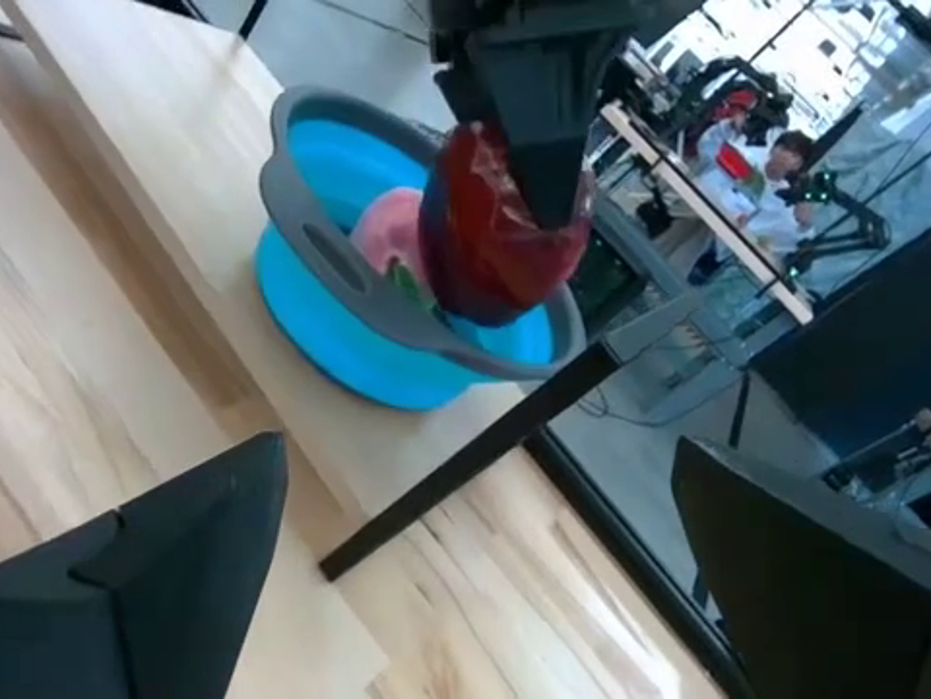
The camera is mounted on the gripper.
1. Is the pink fruit seen at <390, 222> situated within 50 cm of the tips of the gripper's fingers, straight-line? (Y/N)
Y
2. In the camera view, which horizontal direction from the gripper is the blue bowl seen at <365, 319> in?
left
3. Is the dark red apple seen at <503, 222> offset from the gripper's forward axis by more than 1 cm? (Y/N)
Y
4. gripper goes 6.9 cm forward, fingertips past the dark red apple seen at <503, 222>? (Y/N)
N
